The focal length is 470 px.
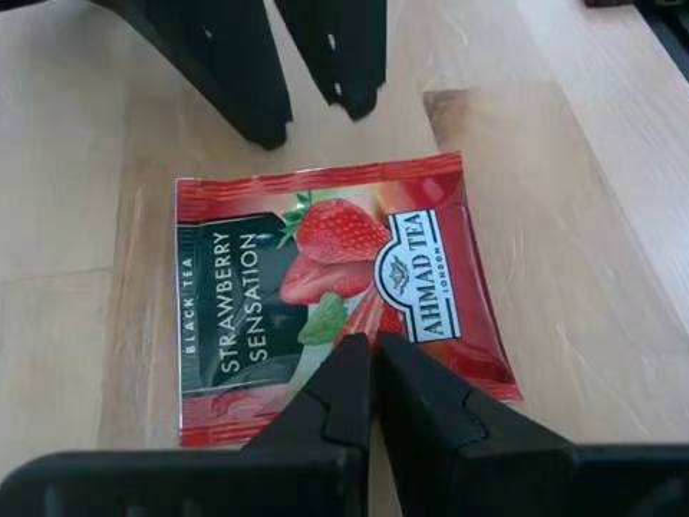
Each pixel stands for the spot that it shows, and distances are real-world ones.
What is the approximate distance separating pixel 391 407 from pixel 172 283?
6.0cm

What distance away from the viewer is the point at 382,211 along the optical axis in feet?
0.397

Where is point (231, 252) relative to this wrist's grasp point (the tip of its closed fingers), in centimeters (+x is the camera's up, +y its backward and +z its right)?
(2.2, -0.5, -3.3)

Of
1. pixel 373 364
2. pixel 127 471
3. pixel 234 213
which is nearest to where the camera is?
pixel 127 471

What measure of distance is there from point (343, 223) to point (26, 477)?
3.59 inches

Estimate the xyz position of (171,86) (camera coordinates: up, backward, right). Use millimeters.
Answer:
(53, -143, -54)

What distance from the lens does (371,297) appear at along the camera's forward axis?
0.112 meters

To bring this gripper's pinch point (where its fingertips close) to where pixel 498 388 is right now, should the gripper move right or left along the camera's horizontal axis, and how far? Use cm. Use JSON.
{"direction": "right", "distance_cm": 3.0}

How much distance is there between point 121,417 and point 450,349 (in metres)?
0.076

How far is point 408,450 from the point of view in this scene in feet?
0.264

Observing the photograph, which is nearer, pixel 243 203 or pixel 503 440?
pixel 503 440

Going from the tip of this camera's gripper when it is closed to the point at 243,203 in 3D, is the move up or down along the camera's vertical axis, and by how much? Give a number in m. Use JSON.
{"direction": "up", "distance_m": 0.035}

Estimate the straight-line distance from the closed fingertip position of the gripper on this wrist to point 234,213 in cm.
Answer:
4.7

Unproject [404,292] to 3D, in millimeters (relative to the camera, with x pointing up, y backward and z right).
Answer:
(-8, -113, 14)

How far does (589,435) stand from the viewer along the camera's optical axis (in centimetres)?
10.6

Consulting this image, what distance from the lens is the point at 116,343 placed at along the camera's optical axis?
10.7 centimetres

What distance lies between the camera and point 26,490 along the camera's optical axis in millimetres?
35

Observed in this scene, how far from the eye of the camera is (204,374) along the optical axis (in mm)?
103

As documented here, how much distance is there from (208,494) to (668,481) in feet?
0.118

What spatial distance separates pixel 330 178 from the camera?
125 millimetres

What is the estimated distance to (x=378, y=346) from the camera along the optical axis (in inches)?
3.93

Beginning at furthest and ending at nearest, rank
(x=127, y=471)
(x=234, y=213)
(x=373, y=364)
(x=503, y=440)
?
(x=234, y=213)
(x=373, y=364)
(x=503, y=440)
(x=127, y=471)

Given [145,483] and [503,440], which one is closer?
[145,483]

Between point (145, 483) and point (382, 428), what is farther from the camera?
point (382, 428)

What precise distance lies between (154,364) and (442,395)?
68 millimetres

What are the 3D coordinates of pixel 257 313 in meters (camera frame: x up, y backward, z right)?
(-0.013, -0.109, -0.021)

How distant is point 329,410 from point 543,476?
0.034m
